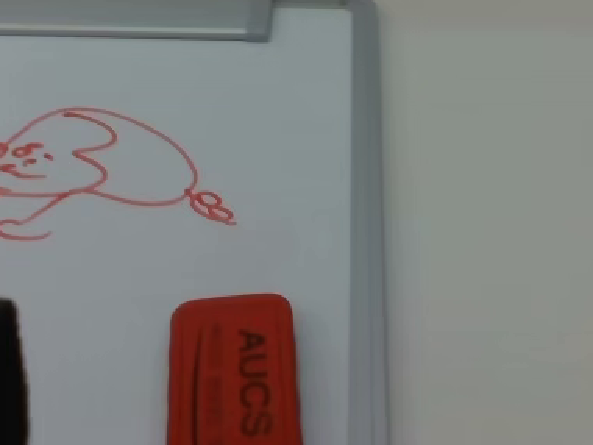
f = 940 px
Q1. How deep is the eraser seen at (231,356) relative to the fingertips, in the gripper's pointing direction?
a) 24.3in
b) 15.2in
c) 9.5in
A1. c

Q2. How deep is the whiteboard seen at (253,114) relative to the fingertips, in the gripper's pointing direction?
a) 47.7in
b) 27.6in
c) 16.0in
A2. c

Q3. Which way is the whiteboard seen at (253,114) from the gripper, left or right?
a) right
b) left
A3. b

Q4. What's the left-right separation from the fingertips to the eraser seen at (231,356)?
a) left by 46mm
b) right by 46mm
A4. a

